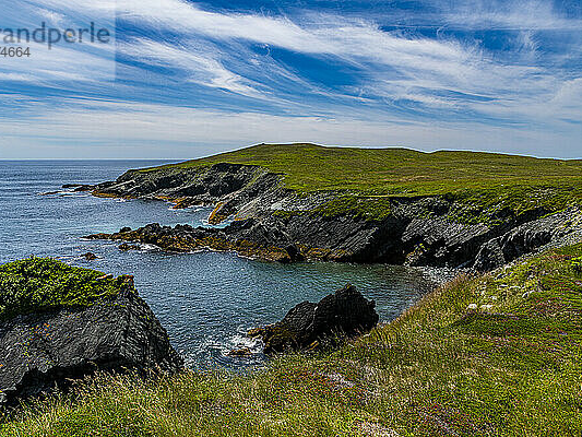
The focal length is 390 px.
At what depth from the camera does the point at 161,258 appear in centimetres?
5228

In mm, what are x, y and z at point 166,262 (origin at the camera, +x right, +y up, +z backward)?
(-16363, -5823, -50046)

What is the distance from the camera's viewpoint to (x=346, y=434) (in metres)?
8.87

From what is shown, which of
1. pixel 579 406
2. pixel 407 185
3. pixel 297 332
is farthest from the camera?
pixel 407 185

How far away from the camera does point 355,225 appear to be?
187 ft

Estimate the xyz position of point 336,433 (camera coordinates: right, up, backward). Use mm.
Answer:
(1057, -4970, -8952)

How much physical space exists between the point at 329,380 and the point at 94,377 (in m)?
9.91

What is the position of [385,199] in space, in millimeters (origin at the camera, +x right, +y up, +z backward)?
(15433, 3092, -63265)

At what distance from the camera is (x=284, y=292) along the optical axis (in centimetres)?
3872

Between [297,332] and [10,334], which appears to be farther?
[297,332]

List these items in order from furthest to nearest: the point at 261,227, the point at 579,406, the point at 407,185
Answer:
1. the point at 407,185
2. the point at 261,227
3. the point at 579,406

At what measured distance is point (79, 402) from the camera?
13.1 metres

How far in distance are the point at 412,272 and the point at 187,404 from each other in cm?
3970

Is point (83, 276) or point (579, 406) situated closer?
point (579, 406)

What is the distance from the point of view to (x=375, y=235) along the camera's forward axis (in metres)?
53.9

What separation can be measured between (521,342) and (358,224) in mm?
42874

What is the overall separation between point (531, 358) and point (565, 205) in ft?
134

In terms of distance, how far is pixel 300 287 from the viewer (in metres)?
40.2

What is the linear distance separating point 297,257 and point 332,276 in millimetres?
8586

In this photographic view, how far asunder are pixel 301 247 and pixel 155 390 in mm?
44498

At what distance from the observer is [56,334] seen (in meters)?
17.3

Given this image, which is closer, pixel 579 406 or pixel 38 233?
pixel 579 406

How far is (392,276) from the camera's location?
1774 inches
